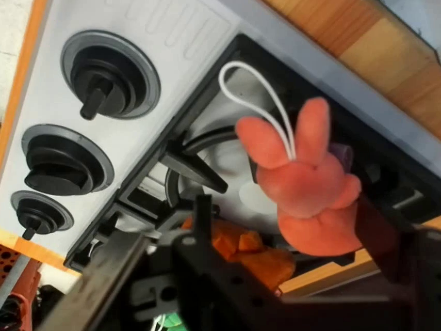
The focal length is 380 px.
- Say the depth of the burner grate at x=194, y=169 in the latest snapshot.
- roughly 19.4 cm
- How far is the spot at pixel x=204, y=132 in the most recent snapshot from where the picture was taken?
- roughly 19.3 cm
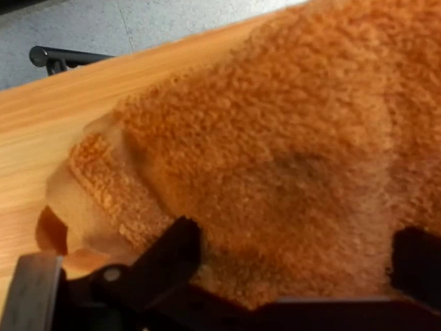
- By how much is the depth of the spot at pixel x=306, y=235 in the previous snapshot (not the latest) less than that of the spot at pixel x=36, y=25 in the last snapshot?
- 57.4 cm
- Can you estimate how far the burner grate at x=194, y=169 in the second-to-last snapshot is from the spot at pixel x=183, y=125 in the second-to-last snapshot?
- roughly 2.3 cm
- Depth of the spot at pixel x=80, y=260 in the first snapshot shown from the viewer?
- roughly 31.0 cm
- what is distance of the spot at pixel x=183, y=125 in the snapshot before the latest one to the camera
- roughly 18.7 cm
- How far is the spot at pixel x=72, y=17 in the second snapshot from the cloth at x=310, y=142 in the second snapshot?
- roughly 73.4 cm
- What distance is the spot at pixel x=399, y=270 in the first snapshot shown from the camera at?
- roughly 12.3 cm
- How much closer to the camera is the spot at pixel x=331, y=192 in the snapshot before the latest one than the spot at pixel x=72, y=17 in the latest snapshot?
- 57.6 cm
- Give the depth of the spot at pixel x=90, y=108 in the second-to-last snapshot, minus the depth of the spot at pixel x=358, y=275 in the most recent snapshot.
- 4.5 cm
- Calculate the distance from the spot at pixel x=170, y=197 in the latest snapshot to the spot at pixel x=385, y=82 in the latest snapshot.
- roughly 7.9 cm
